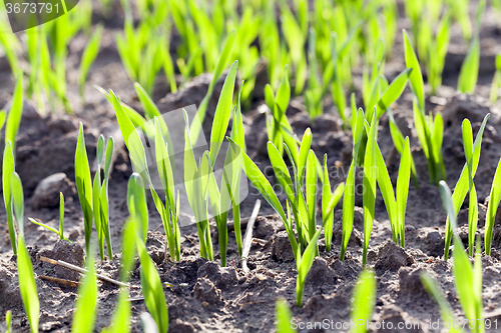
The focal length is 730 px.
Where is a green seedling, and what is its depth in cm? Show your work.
Pixel: (216, 141)
Endpoints: (222, 265), (236, 63)
Apparent size = √((236 − 222)² + (265 − 63)²) = 202 px
Actual size ≈ 10.1 cm
Depth = focal length × actual size / apparent size = 730 × 10.1 / 202 = 36.5 cm
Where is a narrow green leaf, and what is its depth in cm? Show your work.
Pixel: (369, 185)
Endpoints: (364, 265), (373, 117)
Apparent size = √((373 − 364)² + (265 − 117)²) = 148 px
Actual size ≈ 7.1 cm
Depth = focal length × actual size / apparent size = 730 × 7.1 / 148 = 35.0 cm
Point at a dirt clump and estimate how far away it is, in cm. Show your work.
Pixel: (62, 255)
Endpoints: (35, 269), (82, 253)
Apparent size = √((82 − 35)² + (269 − 253)²) = 50 px
Actual size ≈ 2.6 cm
Depth = focal length × actual size / apparent size = 730 × 2.6 / 50 = 38.0 cm
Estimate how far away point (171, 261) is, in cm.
37.8
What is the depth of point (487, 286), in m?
0.34
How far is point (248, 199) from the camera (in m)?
0.47
